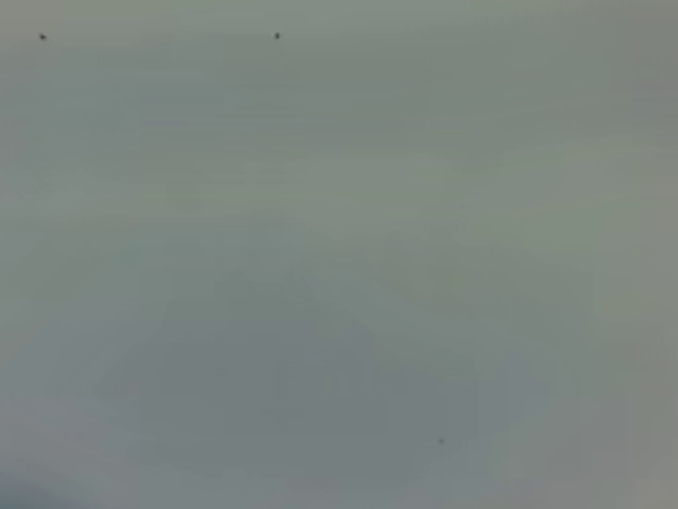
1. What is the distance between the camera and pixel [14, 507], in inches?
It's 10.6 inches away.
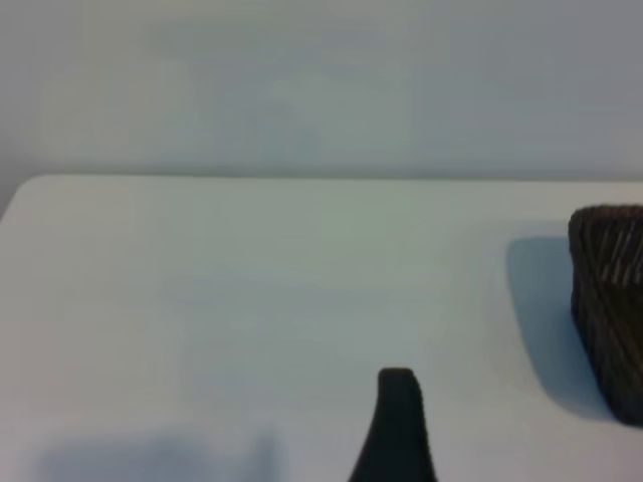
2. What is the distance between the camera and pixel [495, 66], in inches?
It's 20.9 inches away.
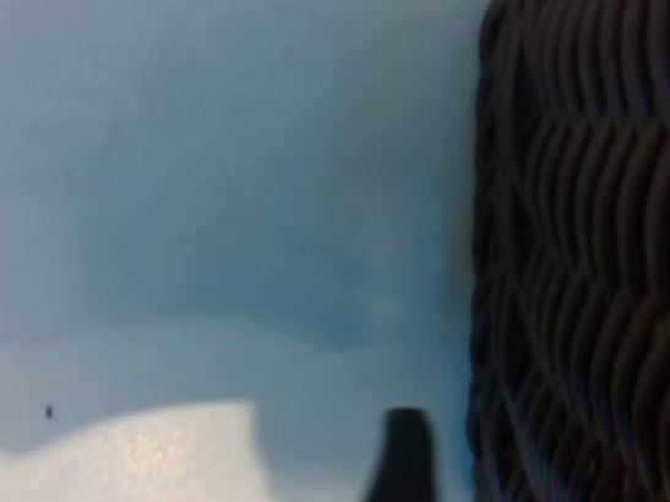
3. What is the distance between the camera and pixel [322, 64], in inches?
It's 5.0 inches away.
